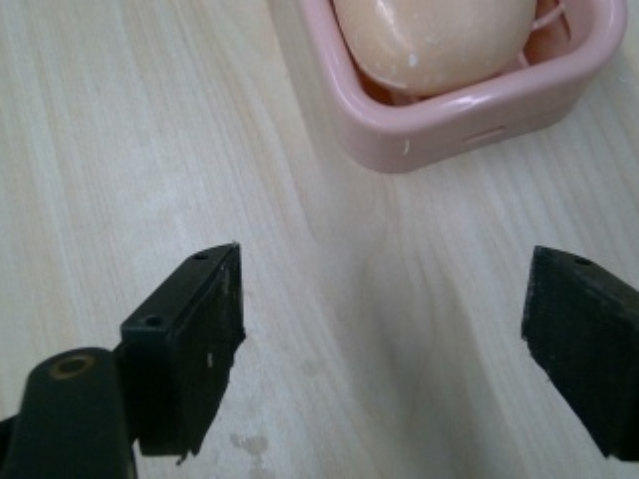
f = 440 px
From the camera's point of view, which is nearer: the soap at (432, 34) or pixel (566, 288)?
pixel (566, 288)

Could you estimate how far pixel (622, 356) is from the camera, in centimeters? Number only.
6.5

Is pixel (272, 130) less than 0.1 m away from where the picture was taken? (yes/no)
No.

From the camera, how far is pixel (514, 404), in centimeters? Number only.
13.5

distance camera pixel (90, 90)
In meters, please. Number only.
0.173

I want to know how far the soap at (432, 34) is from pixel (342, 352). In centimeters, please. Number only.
10.0

